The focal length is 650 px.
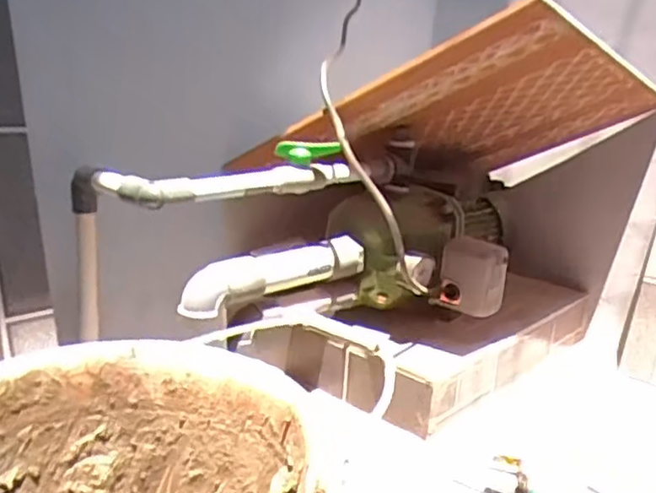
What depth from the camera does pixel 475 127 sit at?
98.2 cm

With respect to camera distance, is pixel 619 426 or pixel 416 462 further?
pixel 619 426

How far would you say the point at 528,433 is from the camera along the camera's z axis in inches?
40.40

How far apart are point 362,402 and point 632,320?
0.492 metres

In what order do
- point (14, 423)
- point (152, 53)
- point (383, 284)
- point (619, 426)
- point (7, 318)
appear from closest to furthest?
1. point (14, 423)
2. point (7, 318)
3. point (383, 284)
4. point (619, 426)
5. point (152, 53)

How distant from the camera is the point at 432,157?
1.044m

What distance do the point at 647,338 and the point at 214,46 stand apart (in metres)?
0.828

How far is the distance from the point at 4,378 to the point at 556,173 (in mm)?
1060

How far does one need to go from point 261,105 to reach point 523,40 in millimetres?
489

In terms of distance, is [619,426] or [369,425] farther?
[619,426]

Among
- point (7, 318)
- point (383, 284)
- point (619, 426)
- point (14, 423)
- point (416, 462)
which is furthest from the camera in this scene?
point (619, 426)

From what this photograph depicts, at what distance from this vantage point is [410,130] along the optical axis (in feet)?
3.073

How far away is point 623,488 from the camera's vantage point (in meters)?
0.973

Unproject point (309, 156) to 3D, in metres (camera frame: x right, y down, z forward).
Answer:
(-0.023, -0.110, 0.791)

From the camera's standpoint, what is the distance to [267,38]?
94.9cm

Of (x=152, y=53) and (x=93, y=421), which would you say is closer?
(x=93, y=421)

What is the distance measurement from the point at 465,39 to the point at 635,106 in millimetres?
485

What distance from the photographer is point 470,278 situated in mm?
848

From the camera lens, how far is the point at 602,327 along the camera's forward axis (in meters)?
1.105

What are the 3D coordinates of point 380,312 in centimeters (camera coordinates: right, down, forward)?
(7.7, 9.6, 94.1)

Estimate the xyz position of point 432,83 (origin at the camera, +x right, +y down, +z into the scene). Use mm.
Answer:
(132, -203, 811)

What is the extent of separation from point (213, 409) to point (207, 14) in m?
0.681

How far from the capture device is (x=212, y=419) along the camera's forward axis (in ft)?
1.644
